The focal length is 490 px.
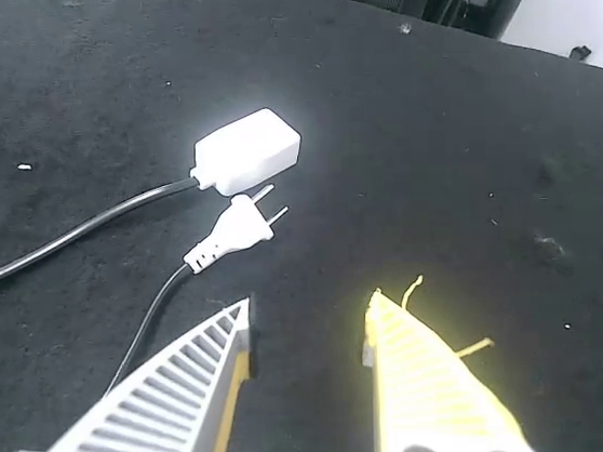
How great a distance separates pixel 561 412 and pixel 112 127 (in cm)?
24.5

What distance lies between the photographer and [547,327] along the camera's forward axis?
0.749ft

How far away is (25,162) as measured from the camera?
228 mm

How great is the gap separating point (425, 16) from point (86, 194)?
53.1cm

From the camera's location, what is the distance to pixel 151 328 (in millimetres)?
194

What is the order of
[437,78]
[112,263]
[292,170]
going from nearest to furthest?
1. [112,263]
2. [292,170]
3. [437,78]

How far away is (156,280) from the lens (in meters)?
0.205

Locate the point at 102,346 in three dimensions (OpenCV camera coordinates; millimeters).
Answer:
(-75, 45, 185)

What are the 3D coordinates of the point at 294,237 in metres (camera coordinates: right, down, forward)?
(-0.003, 0.005, 0.232)

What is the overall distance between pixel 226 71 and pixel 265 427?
0.204 meters

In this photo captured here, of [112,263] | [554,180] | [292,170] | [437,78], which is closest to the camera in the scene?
[112,263]

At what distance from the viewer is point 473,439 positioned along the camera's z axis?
78 millimetres

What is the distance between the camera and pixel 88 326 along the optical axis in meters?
0.189

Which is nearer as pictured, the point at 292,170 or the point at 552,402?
the point at 552,402

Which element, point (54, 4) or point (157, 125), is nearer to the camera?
point (157, 125)

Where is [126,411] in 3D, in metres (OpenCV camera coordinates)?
(-0.030, 0.031, 0.084)

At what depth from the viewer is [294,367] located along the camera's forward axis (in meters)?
0.195

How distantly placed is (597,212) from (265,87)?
204mm

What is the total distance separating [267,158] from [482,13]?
989mm

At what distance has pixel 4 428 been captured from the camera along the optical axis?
0.536 feet

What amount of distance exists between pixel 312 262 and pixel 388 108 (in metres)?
0.127

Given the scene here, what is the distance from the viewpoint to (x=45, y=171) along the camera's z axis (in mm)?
227

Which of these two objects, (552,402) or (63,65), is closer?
(552,402)
